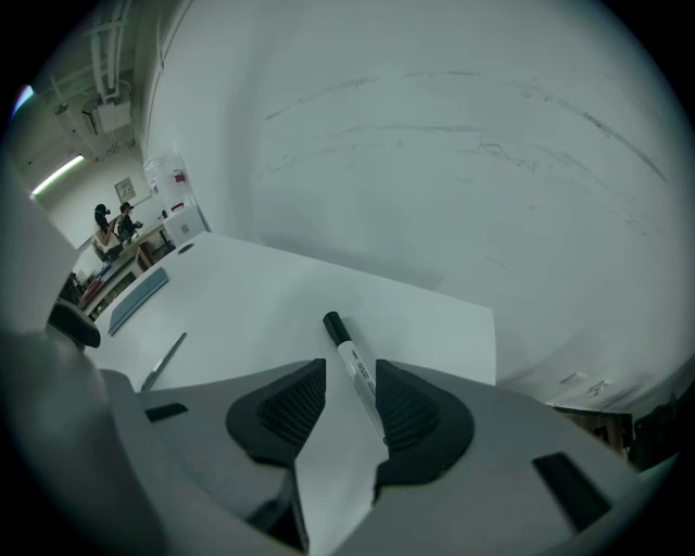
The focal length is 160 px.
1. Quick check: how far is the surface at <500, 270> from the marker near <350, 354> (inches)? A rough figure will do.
15 inches
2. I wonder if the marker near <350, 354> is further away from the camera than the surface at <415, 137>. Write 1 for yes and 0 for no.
0
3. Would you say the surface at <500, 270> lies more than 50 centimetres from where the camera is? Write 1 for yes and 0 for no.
0
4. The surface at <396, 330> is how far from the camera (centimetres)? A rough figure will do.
16 centimetres
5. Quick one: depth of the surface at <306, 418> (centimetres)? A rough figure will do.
7 centimetres
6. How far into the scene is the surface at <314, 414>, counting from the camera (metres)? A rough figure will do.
0.08 metres
